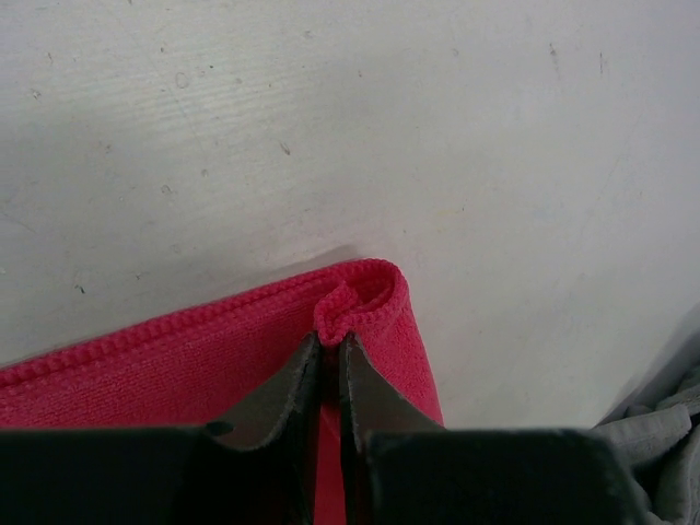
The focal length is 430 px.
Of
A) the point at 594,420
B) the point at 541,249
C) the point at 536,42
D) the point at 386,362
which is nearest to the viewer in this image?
the point at 386,362

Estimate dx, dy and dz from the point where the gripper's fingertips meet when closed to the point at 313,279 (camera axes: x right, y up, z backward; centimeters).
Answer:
(-0.9, 1.9, -2.0)

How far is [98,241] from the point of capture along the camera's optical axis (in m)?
0.132

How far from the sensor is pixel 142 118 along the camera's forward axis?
0.131m

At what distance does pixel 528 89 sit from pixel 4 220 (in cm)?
22.0

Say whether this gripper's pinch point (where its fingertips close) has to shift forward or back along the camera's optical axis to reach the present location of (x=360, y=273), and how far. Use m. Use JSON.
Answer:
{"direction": "forward", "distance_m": 0.024}

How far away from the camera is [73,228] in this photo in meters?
0.128

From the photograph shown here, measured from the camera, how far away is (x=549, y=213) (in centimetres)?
24.0

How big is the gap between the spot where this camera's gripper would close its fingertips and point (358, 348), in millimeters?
27

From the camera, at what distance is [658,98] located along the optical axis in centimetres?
27.1

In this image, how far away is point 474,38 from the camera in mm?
188

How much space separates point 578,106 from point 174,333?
23.2cm

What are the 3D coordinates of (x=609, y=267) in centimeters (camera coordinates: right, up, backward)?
(16.9, -0.1, -28.3)

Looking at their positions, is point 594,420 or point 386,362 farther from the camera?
point 594,420

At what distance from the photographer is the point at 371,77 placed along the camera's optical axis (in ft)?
0.547

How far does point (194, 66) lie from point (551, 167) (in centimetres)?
18.6

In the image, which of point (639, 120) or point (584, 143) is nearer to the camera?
point (584, 143)

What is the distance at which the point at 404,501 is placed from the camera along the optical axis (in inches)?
1.20

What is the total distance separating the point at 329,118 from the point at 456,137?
6.5 cm

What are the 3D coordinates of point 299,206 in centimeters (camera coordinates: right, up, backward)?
(-2.2, 2.3, -16.3)

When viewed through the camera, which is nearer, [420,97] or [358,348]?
[358,348]

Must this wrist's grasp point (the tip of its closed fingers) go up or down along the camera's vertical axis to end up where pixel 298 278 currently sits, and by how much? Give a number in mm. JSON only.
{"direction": "up", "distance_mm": 20}

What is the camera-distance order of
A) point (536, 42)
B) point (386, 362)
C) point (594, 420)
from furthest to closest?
point (594, 420) → point (536, 42) → point (386, 362)

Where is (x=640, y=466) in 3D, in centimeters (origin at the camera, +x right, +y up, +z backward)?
(21.2, -15.0, -31.5)

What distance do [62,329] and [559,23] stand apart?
0.831ft

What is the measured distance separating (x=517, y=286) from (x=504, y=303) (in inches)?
0.51

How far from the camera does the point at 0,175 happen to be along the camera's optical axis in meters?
0.117
